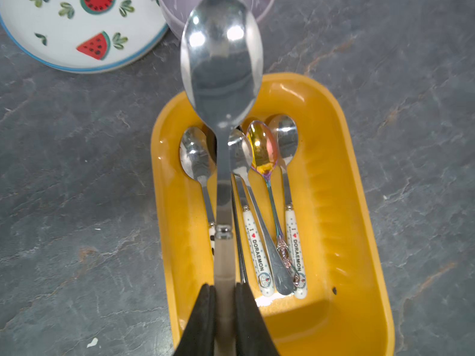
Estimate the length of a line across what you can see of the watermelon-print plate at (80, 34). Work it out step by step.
True size ≈ 16.7 cm
Opposite edges: (8, 34), (163, 34)
Size in pixels = 163 - 8 = 155 px
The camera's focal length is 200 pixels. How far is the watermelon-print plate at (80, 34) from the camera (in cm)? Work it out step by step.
Distance = focal length * true size / size in pixels = 200 * 16.7 / 155 = 21.5 cm
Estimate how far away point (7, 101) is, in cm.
23.1
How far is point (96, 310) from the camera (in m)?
0.208
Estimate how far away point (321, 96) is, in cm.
17.6
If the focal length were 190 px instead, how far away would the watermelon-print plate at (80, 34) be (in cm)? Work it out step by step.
Distance = focal length * true size / size in pixels = 190 * 16.7 / 155 = 20.5 cm
